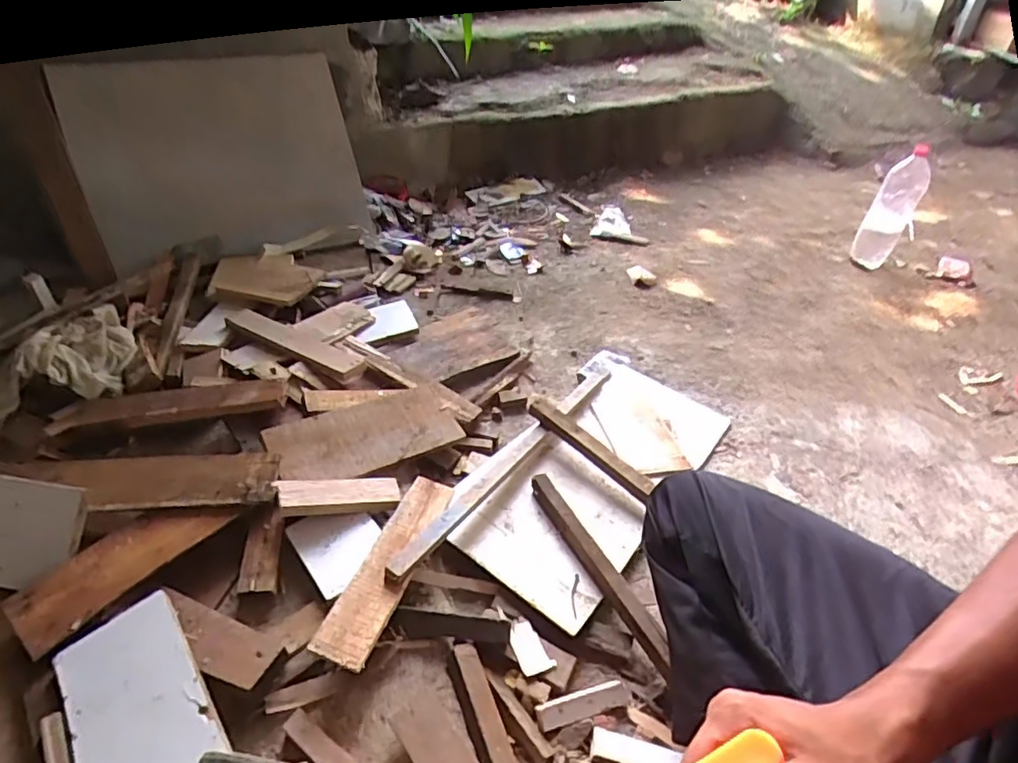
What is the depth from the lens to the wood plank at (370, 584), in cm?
74.3
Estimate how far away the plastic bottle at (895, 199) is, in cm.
152.2
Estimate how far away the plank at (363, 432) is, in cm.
91.5
